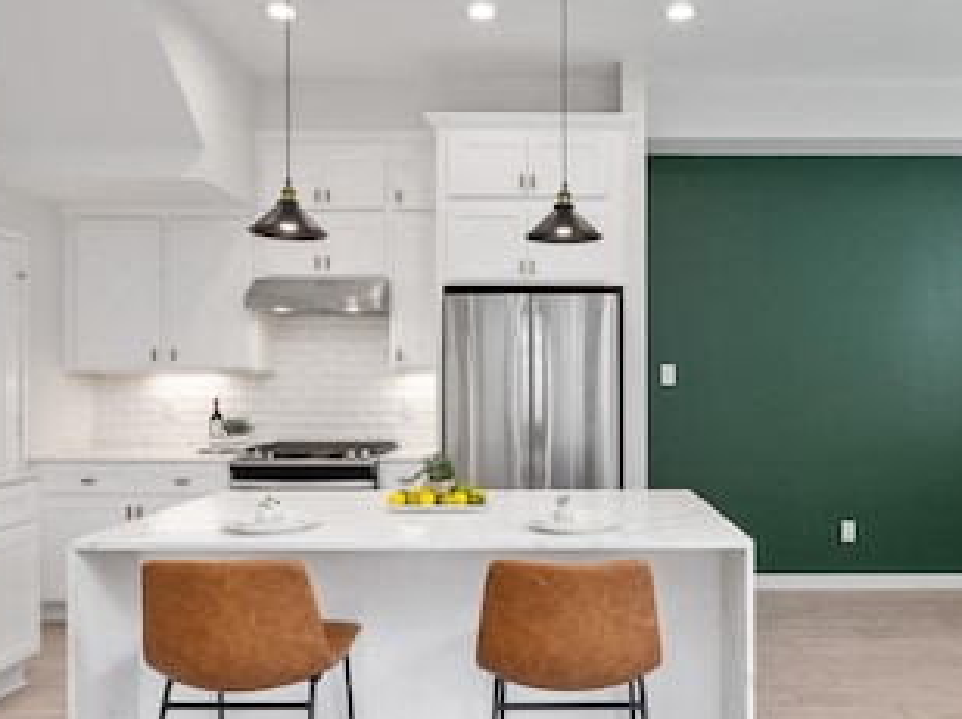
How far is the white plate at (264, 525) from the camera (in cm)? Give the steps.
Edges: (221, 530), (316, 522)
True size ≈ 26.6 cm
Apparent size = sqrt((316 - 221)^2 + (530 - 522)^2) = 95 px
Focal length ≈ 870 px
Distance = focal length * true size / apparent size = 870 * 26.6 / 95 = 243.6 cm
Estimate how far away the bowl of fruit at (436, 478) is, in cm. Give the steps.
Edges: (386, 494), (486, 492)
True size ≈ 32.8 cm
Apparent size = sqrt((486 - 386)^2 + (494 - 492)^2) = 100 px
Distance = focal length * true size / apparent size = 870 * 32.8 / 100 = 285.4 cm
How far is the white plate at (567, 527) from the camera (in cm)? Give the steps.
Edges: (532, 521), (613, 530)
True size ≈ 22.7 cm
Apparent size = sqrt((613 - 532)^2 + (530 - 521)^2) = 81 px
Distance = focal length * true size / apparent size = 870 * 22.7 / 81 = 243.8 cm
